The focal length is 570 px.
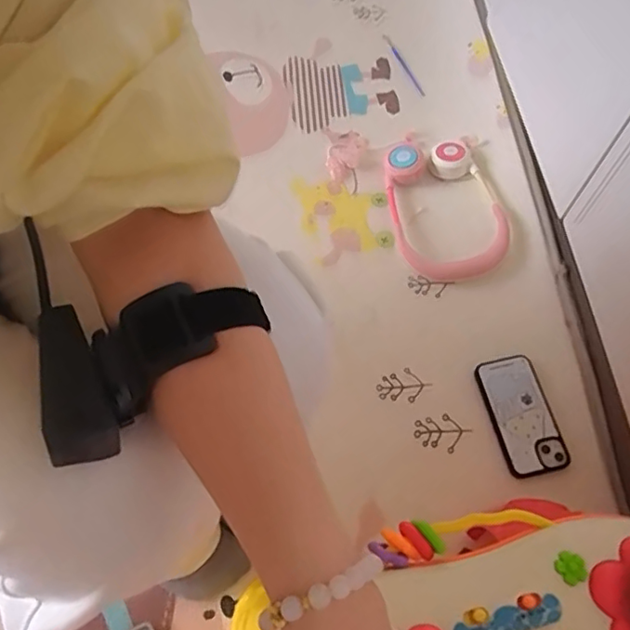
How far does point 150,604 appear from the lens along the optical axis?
2.045 feet

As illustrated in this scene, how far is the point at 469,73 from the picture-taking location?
980 millimetres

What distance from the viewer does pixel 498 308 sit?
0.783 meters

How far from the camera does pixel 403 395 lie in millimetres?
743

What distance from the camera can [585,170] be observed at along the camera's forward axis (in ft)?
2.512

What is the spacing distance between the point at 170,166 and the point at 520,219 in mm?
705

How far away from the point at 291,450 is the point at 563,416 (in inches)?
22.50

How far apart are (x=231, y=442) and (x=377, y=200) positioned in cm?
71.0

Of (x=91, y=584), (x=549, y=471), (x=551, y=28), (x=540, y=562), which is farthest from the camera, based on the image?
(x=551, y=28)

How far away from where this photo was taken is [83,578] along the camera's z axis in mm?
280

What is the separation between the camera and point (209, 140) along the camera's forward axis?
24.4cm

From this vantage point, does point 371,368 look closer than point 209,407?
No

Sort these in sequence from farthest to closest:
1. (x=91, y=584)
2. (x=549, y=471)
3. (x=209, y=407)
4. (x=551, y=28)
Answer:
(x=551, y=28), (x=549, y=471), (x=91, y=584), (x=209, y=407)

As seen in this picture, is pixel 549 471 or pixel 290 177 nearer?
pixel 549 471

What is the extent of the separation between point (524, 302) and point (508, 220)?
0.141 metres

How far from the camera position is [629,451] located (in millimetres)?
663

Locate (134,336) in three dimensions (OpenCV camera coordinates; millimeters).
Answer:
(-79, 10, 252)

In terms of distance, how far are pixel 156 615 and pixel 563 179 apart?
756mm

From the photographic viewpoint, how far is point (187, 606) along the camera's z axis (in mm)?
626

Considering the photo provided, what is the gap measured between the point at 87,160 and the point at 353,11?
105.9cm

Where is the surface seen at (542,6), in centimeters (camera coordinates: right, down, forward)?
(35.9, -48.7, 90.5)

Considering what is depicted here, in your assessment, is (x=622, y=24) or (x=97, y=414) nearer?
(x=97, y=414)

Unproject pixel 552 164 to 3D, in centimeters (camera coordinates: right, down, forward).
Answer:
(34.3, -21.8, 82.8)
